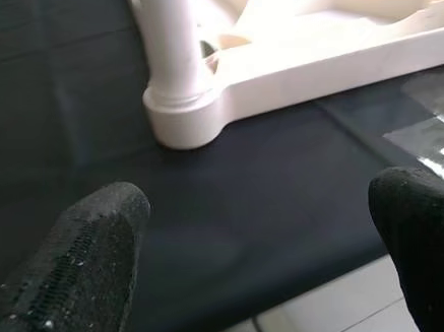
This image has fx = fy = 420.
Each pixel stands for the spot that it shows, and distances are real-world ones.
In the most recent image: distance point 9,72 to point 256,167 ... 31.6cm.
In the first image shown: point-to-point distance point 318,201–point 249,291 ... 7.7cm.
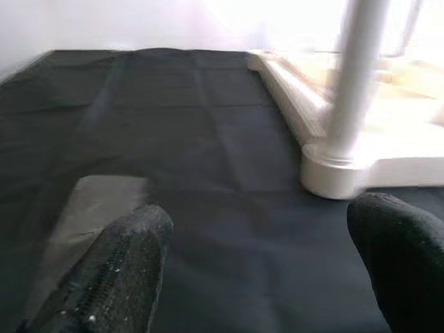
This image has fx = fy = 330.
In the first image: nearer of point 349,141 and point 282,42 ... Point 349,141.
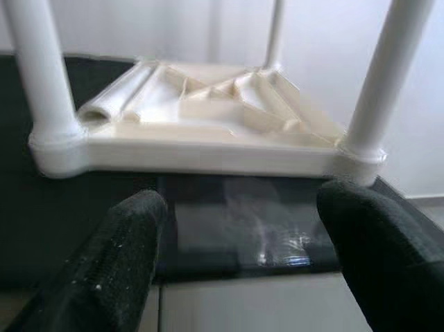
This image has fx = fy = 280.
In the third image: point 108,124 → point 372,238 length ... 31.4cm.
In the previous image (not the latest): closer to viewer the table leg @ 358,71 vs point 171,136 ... The table leg @ 358,71.
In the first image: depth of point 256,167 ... 29.6cm.
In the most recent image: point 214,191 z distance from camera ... 29.6cm.
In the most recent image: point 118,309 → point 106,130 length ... 28.5cm.
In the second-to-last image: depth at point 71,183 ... 33.4cm.
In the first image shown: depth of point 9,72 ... 44.8cm.
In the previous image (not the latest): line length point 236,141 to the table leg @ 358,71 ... 20.1cm.
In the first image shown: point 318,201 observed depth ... 26.7cm.
